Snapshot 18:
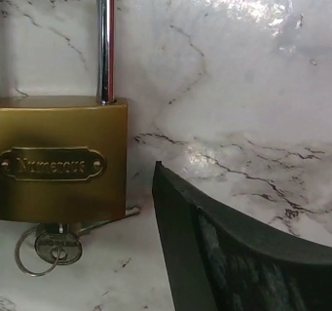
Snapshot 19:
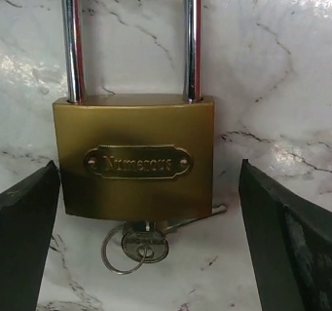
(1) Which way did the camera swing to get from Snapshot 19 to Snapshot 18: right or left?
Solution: right
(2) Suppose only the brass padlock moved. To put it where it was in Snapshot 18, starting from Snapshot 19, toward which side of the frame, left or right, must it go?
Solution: left
